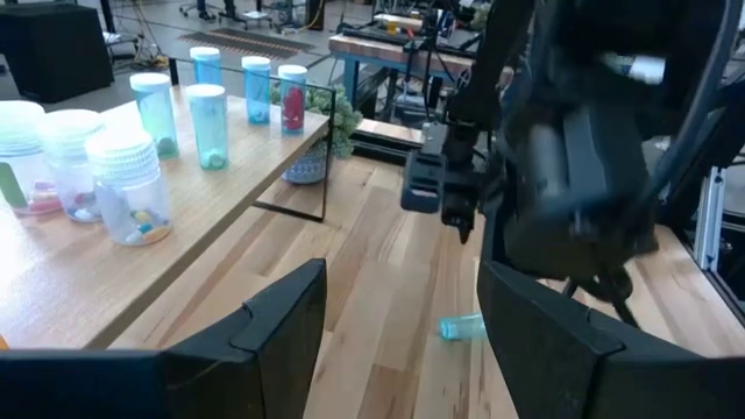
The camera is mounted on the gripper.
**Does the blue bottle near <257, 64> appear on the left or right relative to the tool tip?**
Easy: left.

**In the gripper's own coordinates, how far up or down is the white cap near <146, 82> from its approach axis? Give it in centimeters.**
Move 5.2 centimeters up.

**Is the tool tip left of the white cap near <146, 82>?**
No

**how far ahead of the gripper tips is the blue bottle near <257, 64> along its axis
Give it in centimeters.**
Approx. 29.0 centimeters.

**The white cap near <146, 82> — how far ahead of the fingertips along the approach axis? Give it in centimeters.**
About 19.8 centimeters.

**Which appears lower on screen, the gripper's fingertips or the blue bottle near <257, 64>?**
The gripper's fingertips are lower in the picture.

